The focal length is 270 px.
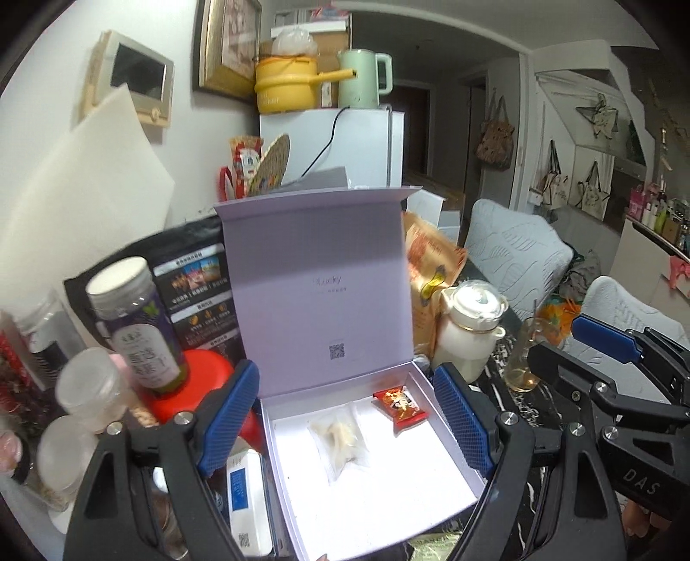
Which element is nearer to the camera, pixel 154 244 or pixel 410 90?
pixel 154 244

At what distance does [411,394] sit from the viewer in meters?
0.369

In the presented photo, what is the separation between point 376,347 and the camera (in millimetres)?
341

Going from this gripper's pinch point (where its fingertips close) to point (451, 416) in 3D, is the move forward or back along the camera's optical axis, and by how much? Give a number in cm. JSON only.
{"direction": "back", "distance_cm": 4.2}

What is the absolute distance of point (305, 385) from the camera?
1.053 ft

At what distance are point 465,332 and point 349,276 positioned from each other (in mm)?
174

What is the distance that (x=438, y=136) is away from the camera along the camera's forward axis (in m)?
2.949

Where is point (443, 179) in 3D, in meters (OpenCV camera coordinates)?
(1.321, -1.482, 3.100)

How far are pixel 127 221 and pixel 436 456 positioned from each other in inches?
21.40

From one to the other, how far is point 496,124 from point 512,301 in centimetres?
185.3

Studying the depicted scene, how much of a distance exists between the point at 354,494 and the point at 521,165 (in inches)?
80.15

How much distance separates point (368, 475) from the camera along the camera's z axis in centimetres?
26.8

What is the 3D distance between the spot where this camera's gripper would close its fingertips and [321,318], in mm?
185

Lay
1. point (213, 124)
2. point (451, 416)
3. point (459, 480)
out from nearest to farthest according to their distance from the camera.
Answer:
point (451, 416) → point (459, 480) → point (213, 124)

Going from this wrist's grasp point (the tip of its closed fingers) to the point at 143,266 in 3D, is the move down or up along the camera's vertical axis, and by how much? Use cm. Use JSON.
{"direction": "up", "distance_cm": 5.4}

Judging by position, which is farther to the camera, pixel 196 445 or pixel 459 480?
pixel 459 480

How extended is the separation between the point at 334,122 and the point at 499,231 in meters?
0.641

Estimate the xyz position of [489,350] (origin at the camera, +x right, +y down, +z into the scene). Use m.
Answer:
(0.210, 0.084, 0.334)

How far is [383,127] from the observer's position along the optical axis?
2.565ft

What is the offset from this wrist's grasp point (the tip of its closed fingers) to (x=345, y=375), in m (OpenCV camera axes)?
(0.002, 0.074, 0.204)

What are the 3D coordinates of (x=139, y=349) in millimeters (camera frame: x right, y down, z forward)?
(-158, 45, 157)

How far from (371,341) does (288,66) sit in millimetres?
856

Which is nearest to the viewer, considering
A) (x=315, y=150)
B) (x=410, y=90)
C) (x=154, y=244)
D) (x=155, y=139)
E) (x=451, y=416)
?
(x=451, y=416)

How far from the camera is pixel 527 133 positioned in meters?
1.246

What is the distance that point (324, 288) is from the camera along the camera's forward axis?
12.22 inches

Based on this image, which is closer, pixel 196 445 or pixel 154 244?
pixel 196 445

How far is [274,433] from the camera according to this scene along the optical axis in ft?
1.034
